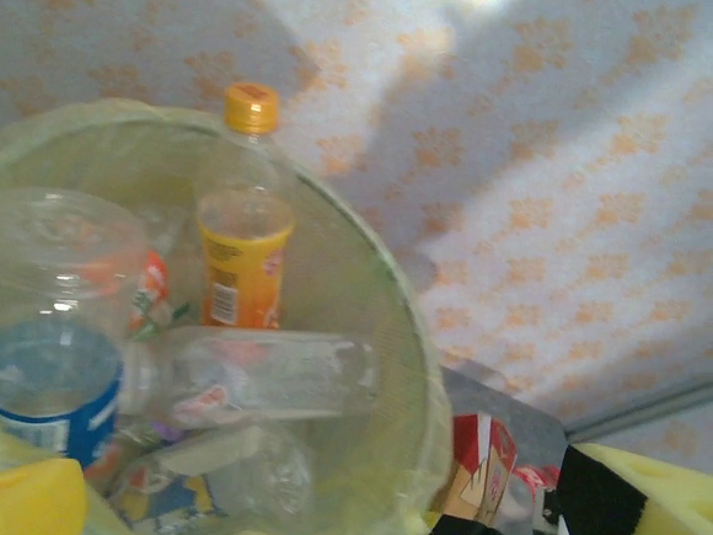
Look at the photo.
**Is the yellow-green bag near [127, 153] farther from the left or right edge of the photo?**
right

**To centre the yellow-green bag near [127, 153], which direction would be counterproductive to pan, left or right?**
right

